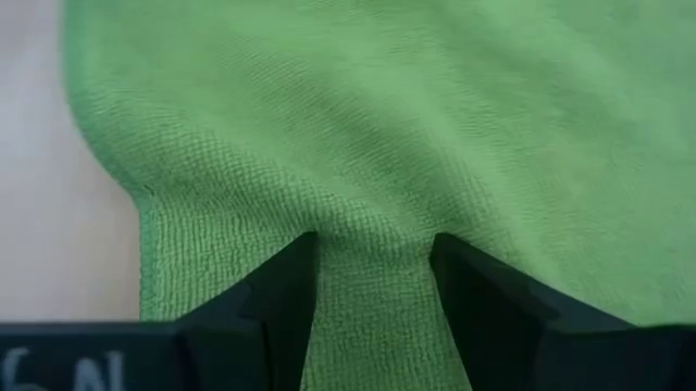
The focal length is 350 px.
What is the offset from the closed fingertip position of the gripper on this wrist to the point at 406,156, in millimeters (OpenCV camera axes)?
(9, -31, 7)

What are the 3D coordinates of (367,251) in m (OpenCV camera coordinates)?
(0.006, 0.017, 0.109)

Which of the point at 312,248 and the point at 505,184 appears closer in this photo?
the point at 312,248

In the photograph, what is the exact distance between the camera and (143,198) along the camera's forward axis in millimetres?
113

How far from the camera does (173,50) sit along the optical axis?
0.412 ft

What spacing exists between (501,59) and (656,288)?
3.63 inches

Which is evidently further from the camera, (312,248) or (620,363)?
(312,248)

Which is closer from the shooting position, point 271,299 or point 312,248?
point 271,299

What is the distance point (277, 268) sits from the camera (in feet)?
0.259

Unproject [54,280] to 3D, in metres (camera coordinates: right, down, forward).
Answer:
(-0.091, 0.026, 0.108)

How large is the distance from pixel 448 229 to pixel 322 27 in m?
0.086

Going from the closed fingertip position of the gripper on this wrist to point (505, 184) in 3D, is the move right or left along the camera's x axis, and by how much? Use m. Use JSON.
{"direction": "right", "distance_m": 0.042}

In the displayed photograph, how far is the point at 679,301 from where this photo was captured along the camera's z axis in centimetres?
10.8

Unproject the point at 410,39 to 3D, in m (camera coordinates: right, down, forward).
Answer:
(0.024, -0.059, 0.133)

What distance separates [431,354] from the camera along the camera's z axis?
103mm

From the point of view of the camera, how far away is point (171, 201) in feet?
0.367

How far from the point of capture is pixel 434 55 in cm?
13.2

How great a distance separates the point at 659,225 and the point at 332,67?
4.80 inches

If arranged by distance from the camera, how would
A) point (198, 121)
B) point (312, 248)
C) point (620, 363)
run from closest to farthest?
point (620, 363), point (312, 248), point (198, 121)

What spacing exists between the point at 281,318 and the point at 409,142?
7.2 centimetres

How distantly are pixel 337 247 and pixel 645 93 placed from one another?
5.05 inches

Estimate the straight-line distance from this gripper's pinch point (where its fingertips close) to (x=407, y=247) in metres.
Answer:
0.008

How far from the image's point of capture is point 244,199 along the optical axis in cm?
11.0

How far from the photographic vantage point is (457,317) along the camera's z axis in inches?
3.95

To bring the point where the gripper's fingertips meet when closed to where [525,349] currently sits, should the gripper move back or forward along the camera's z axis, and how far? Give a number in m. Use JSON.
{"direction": "back", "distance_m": 0.044}

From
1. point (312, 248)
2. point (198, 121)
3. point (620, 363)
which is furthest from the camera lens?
point (198, 121)
